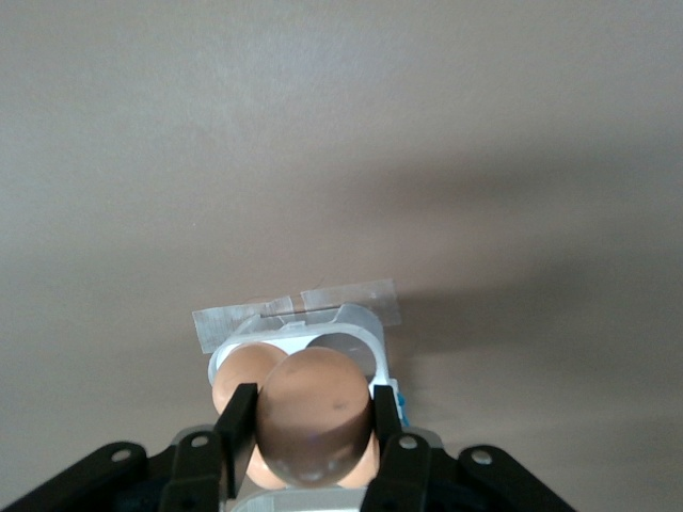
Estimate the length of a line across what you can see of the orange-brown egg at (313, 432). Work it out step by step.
Physical span: about 4.7 cm
Endpoints: (313, 348), (313, 485)
Span in the image = 485 - 348 = 137 px
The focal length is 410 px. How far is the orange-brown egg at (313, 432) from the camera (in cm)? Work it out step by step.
Distance from the camera = focal length * physical span / span in the image = 410 * 4.7 / 137 = 14.1 cm
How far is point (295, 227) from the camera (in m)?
0.242
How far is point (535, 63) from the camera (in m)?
0.203
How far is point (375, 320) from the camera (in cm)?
24.6
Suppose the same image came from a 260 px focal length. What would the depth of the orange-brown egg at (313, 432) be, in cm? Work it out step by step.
Distance from the camera = focal length * physical span / span in the image = 260 * 4.7 / 137 = 8.9 cm
